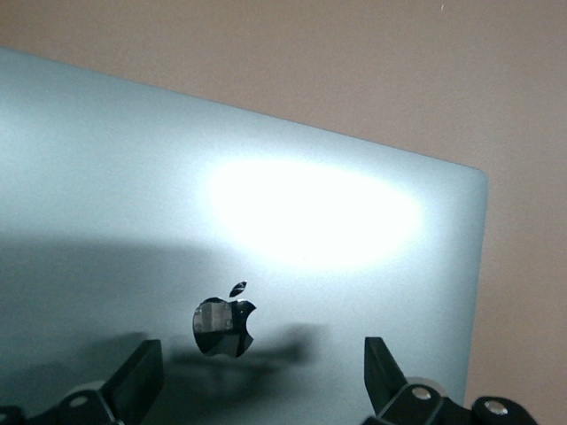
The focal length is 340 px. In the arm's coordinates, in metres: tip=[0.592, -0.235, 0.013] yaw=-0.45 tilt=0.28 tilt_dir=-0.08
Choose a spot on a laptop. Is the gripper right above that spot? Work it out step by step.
Laptop: pixel (151, 198)
Going straight down, the gripper lands at: (260, 338)
Gap right in the picture ≈ -0.051 m
Gap up in the picture ≈ 0.072 m
Picture right, in the arm's axes = (cos(yaw), sin(yaw)) = (cos(-0.45), sin(-0.45)) = (0.900, -0.435)
Picture up, in the arm's axes = (-sin(yaw), cos(yaw)) = (0.435, 0.900)
Move = gap right * picture right + gap up * picture up = -0.051 * (0.900, -0.435) + 0.072 * (0.435, 0.900) = (-0.015, 0.087) m
Goal = tip + move = (0.592, -0.235) + (-0.015, 0.087) = (0.577, -0.148) m
Distance to move = sqrt((-0.015)^2 + 0.087^2) = 0.088 m
Lined up (within 0.02 m)? 0.088 >= 0.02, so no
